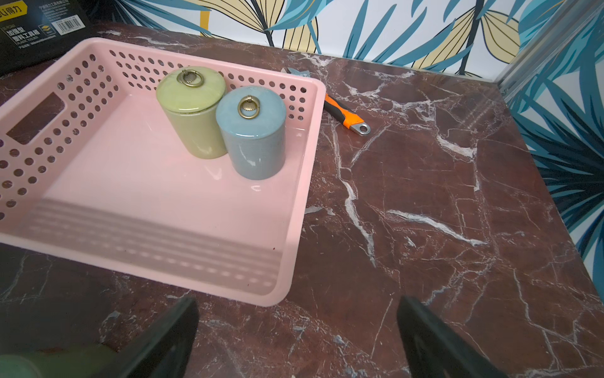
(1) Which way along the image's horizontal axis does the pink basket at [110, 200] need to go to meet the blue canister at [250, 111]? Reply with left or right.
Solution: right
(2) So if the green canister at [192, 89] were to go to where the pink basket at [110, 200] is, what's that move in the camera's left/right, up/down and forward/back? Round it.
Solution: left by 12 cm, down by 12 cm, forward by 3 cm
(3) Based on the image, is the blue canister at [250, 111] less than 3 cm across? Return a boolean.
Solution: false
